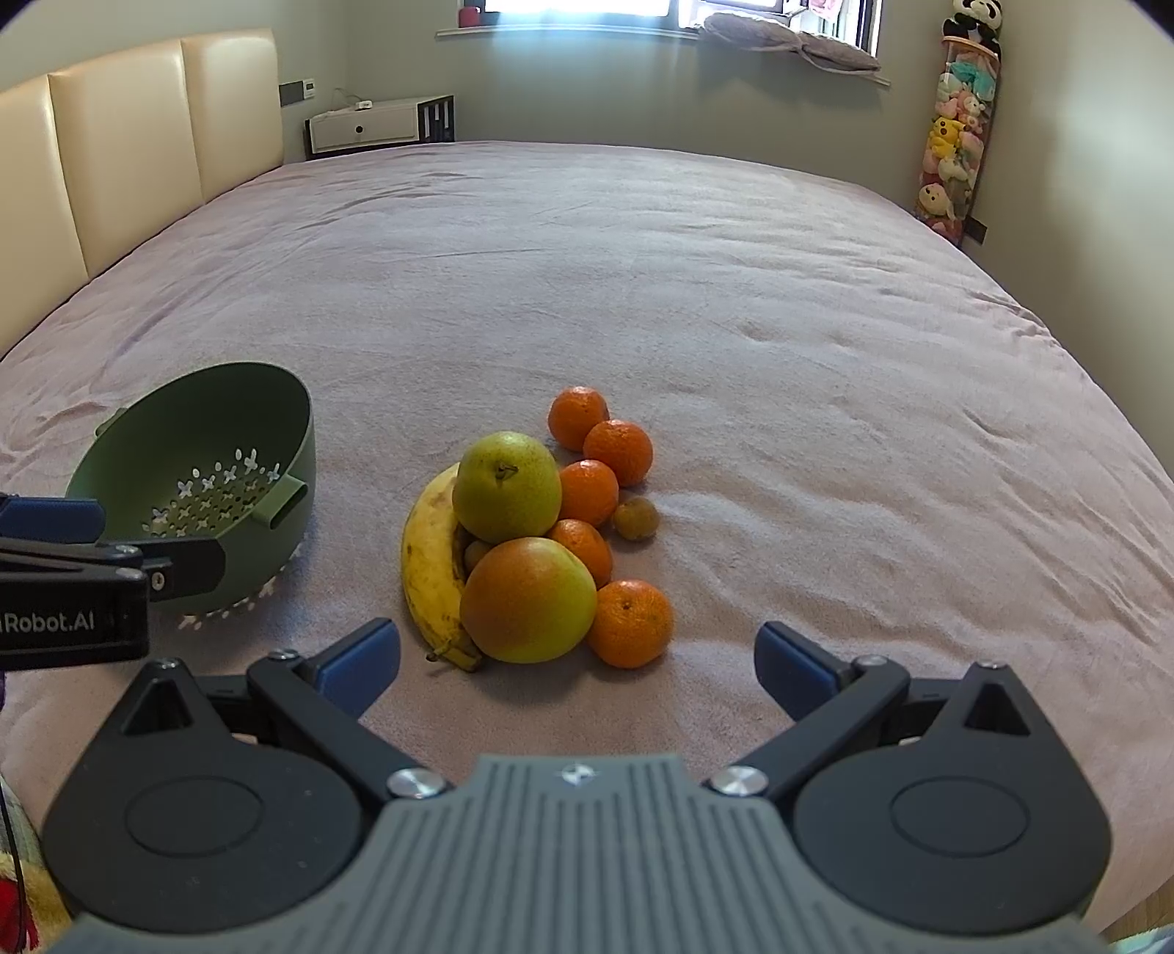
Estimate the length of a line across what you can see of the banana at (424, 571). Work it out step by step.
True size ~ 3.4 cm
Edges: (400, 575), (460, 567)
Size in pixels = sqrt((460 - 400)**2 + (575 - 567)**2) = 61 px
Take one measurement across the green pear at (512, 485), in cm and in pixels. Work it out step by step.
True size ~ 6.0 cm
Edges: (452, 496), (559, 478)
Size in pixels = sqrt((559 - 452)**2 + (496 - 478)**2) = 109 px
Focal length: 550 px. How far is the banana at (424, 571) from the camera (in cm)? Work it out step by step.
Depth = focal length * true size / size in pixels = 550 * 3.4 / 61 = 30.7 cm
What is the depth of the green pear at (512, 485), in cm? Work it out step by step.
Depth = focal length * true size / size in pixels = 550 * 6.0 / 109 = 30.3 cm
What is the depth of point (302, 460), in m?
0.286
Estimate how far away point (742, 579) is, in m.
0.324
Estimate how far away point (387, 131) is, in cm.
159.4
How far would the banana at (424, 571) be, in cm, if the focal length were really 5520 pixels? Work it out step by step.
Depth = focal length * true size / size in pixels = 5520 * 3.4 / 61 = 307.7 cm
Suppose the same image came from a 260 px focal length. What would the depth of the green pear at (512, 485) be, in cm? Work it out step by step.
Depth = focal length * true size / size in pixels = 260 * 6.0 / 109 = 14.3 cm
